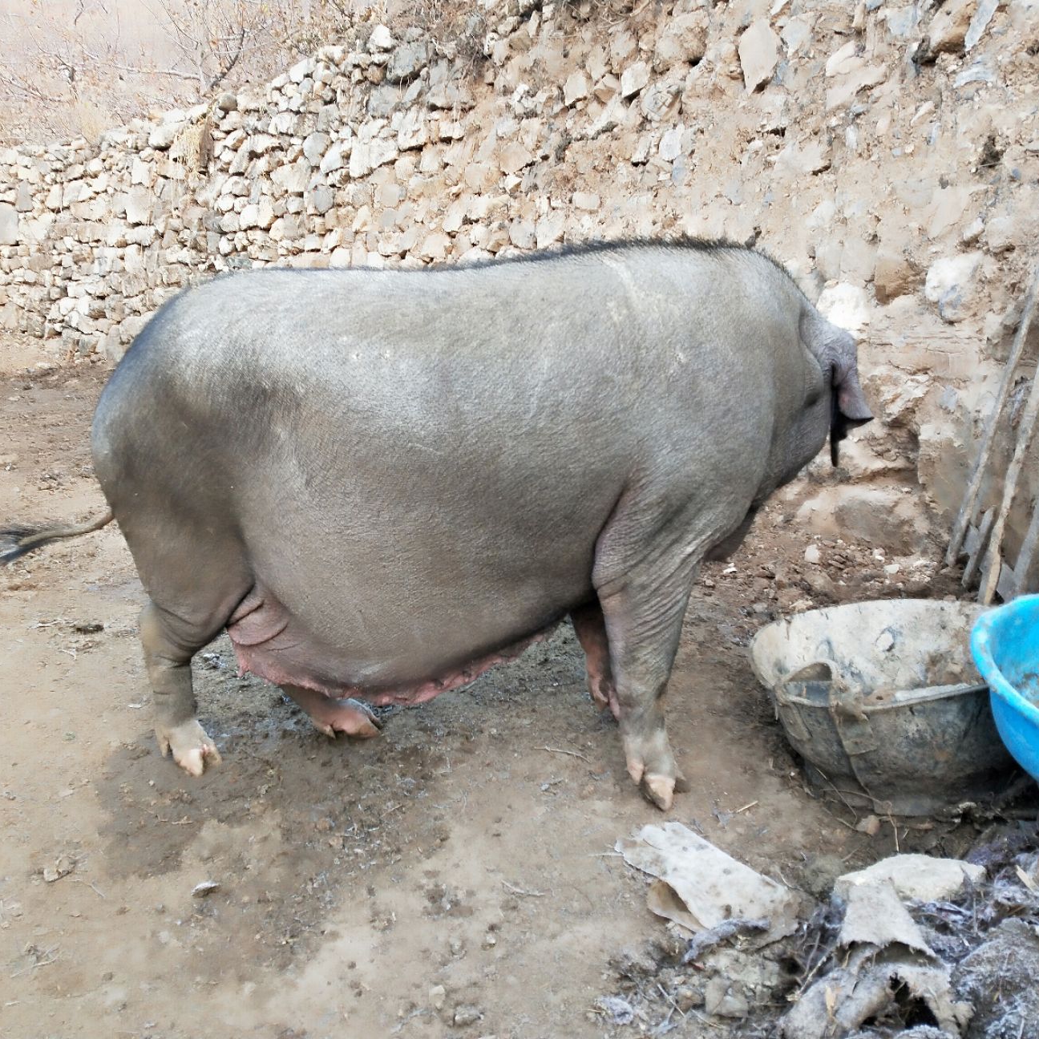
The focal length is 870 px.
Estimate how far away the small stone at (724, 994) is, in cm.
225.0
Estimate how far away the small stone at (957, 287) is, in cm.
409.4
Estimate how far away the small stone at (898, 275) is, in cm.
437.1
